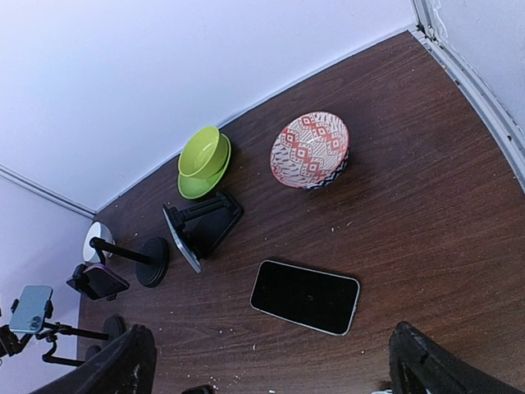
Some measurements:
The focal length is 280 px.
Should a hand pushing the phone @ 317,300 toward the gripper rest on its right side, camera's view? yes
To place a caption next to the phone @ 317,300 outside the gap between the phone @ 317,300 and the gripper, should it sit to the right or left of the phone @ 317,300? right
